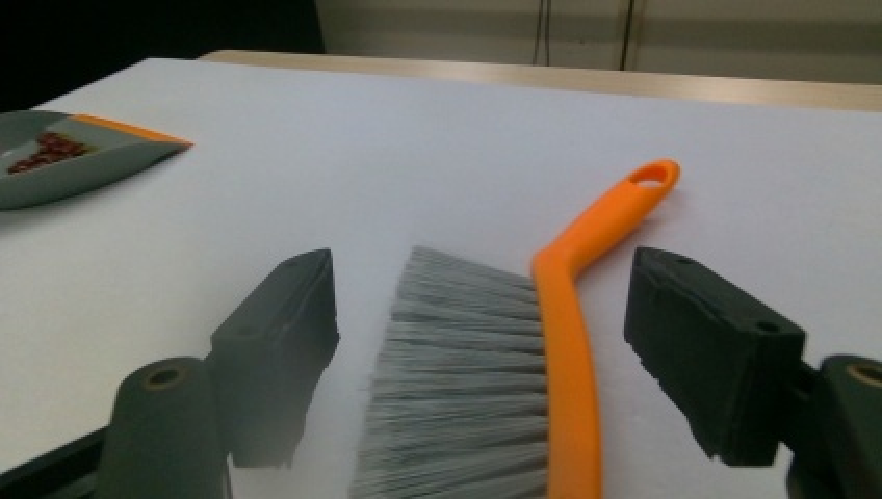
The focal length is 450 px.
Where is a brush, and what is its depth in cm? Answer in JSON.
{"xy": [500, 375], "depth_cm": 17.2}
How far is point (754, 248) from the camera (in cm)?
21.0
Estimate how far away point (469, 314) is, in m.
0.198
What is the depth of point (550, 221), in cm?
24.2
